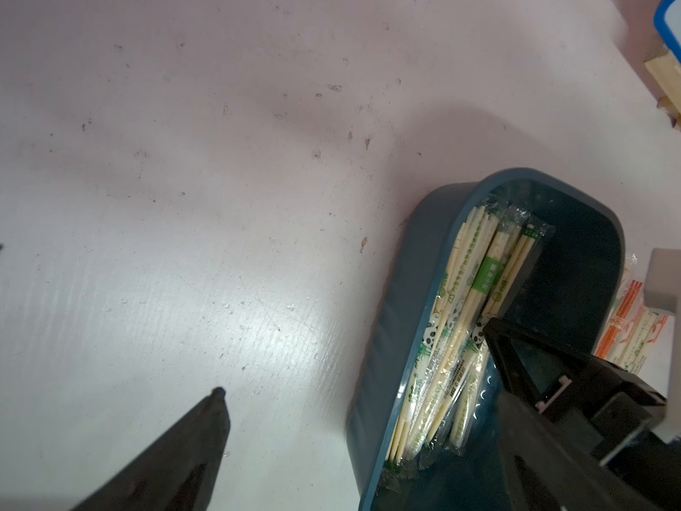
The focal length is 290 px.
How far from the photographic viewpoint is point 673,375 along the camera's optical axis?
5.09 inches

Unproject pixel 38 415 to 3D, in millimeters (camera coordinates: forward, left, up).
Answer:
(164, 161, -80)

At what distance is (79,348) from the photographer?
162 mm

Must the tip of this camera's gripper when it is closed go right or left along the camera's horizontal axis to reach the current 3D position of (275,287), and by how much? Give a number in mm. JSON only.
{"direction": "left", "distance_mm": 47}

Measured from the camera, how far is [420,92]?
18.3 cm

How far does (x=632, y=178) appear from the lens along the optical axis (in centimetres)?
26.6

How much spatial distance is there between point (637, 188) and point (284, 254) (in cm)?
35.7

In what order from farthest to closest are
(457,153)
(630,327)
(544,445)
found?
(630,327) > (457,153) > (544,445)

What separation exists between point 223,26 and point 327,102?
60 millimetres

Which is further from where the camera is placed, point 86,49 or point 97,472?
point 97,472

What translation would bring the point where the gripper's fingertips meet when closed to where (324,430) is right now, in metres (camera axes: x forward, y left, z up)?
(0.128, 0.018, -0.078)

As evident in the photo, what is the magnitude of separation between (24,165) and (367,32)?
0.597 ft

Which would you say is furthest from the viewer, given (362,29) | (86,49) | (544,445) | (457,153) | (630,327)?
(630,327)

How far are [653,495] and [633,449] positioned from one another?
17mm

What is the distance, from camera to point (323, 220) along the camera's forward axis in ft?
0.601

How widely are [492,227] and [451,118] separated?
8.6cm

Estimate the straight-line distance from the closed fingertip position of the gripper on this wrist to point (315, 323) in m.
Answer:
0.106

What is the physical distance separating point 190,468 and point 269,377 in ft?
0.375

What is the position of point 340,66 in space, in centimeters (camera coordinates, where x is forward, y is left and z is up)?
(16.6, -0.1, 10.3)

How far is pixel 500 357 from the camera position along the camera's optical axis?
212 millimetres

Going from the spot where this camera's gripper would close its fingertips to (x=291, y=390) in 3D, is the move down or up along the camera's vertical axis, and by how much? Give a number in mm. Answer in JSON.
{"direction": "down", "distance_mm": 41}

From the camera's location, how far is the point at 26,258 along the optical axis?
147mm

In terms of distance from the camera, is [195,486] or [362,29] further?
[362,29]

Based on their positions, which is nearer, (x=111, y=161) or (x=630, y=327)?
(x=111, y=161)

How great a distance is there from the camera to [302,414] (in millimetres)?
214

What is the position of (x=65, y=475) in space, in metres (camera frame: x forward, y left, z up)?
(0.176, 0.158, -0.119)

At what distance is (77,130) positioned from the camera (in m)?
0.140
